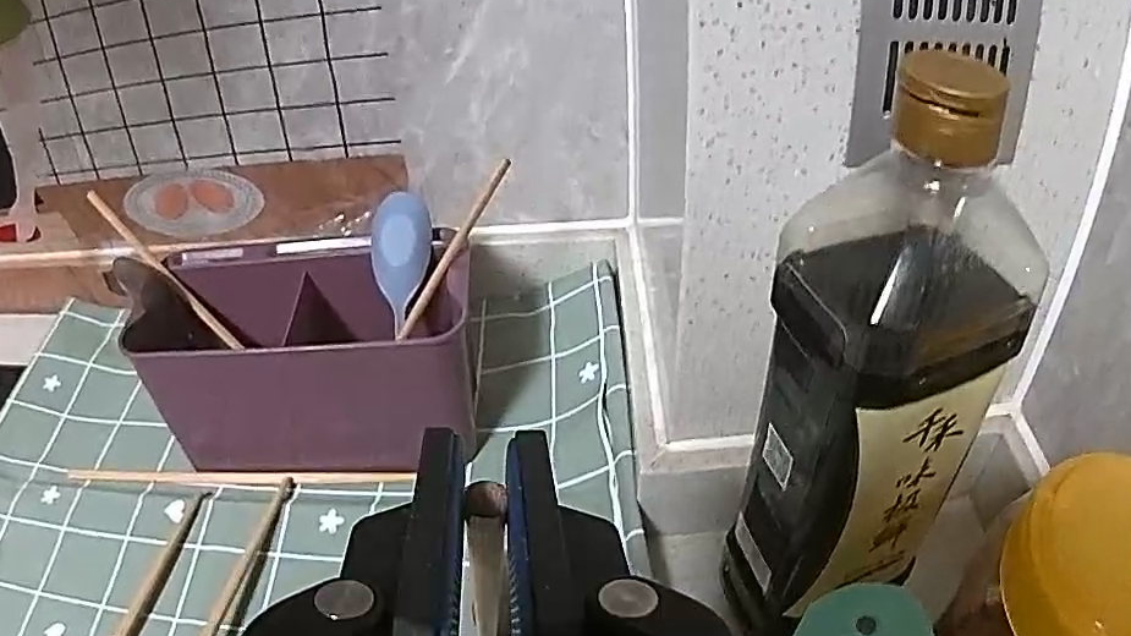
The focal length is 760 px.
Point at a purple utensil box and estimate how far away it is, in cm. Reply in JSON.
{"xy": [322, 388], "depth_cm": 37.7}
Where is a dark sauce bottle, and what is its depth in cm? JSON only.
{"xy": [913, 272], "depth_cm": 18.7}
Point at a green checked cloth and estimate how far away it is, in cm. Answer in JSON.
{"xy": [31, 570], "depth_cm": 36.8}
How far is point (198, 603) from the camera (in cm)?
35.2
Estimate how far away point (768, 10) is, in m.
0.228
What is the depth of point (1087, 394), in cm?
26.1
